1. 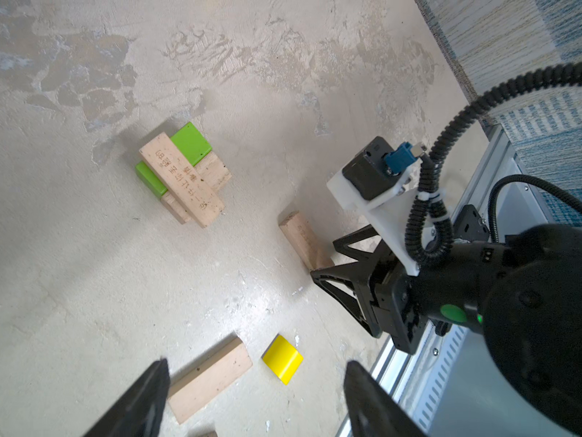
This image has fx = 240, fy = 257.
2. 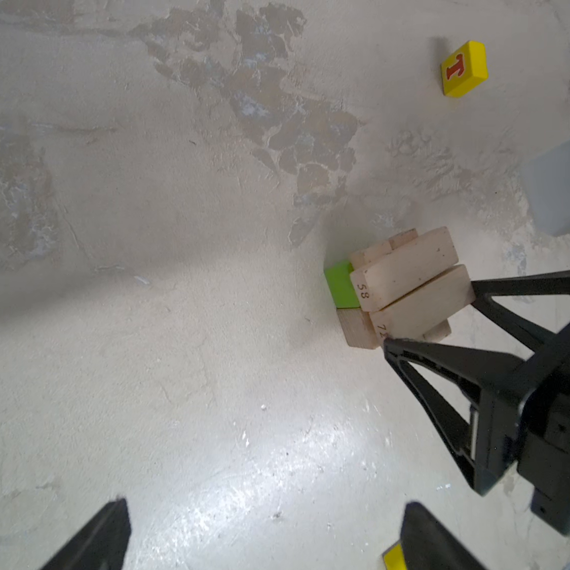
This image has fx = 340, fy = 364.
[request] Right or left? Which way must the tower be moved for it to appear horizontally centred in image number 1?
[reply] right
